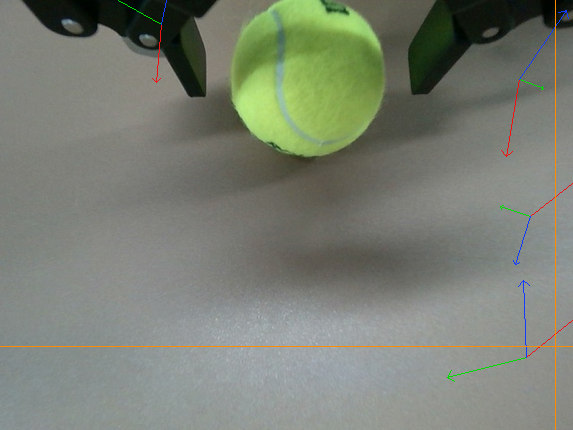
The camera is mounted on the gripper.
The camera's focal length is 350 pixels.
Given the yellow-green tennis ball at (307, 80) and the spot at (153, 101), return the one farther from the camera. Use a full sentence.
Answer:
Of the yellow-green tennis ball at (307, 80) and the spot at (153, 101), the camera is farther from the spot at (153, 101).
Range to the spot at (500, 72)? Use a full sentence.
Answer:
The image puts the spot at (500, 72) at a depth of 18.5 cm.
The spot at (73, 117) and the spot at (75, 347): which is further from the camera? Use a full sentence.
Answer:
Of the pair the spot at (73, 117) and the spot at (75, 347), the one farther out is the spot at (73, 117).
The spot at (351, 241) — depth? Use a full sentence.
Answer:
The z-distance from the camera to the spot at (351, 241) is 17.0 cm.
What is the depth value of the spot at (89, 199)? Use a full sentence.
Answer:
Along the camera's viewing axis, the spot at (89, 199) is 18.4 cm out.
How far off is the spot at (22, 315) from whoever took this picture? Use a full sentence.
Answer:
The camera is separated from the spot at (22, 315) by 17.2 cm.
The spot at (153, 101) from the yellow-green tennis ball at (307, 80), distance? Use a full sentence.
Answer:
In the real scene, the spot at (153, 101) and the yellow-green tennis ball at (307, 80) are separated by 10.6 cm, point to point.
